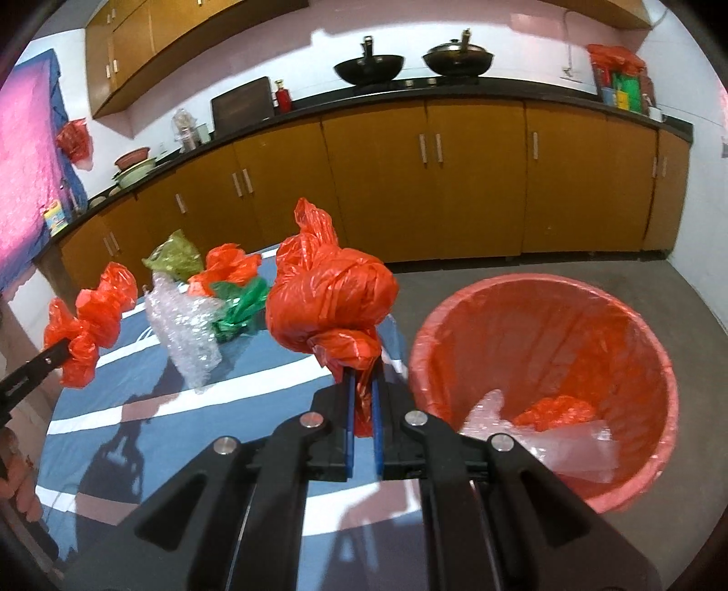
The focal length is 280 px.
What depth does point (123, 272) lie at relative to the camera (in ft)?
0.657

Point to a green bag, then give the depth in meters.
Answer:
[239,309], 0.290 meters

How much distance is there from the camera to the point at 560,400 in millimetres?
291

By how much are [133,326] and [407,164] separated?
967 millimetres

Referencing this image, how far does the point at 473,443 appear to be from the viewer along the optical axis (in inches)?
2.71

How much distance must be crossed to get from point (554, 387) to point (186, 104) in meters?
2.255

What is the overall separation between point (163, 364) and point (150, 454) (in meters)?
0.133

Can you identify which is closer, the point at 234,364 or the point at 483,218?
the point at 234,364

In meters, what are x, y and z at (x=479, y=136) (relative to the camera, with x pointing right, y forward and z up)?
(0.419, 0.820, 0.576)

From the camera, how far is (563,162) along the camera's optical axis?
793mm

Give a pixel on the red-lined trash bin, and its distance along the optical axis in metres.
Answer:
(542,318), 0.310 metres

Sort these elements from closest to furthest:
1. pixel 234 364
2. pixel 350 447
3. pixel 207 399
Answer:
pixel 350 447, pixel 207 399, pixel 234 364

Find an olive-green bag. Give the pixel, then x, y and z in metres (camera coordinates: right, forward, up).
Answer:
[175, 259], at (-0.267, 0.334, 0.054)

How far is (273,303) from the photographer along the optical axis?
11.5cm

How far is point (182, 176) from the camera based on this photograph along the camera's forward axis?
103.6 centimetres

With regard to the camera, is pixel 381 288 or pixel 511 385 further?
pixel 511 385

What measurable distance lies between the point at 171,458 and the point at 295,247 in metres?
0.224

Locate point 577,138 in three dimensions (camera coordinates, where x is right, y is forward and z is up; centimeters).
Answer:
(83.7, 71.3, 61.8)

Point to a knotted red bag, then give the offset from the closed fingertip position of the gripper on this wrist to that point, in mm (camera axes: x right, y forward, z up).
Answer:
[330, 303], offset (-13, -29, 34)

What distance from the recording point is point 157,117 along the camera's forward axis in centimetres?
130.6

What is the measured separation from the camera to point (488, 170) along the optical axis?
2.931 ft
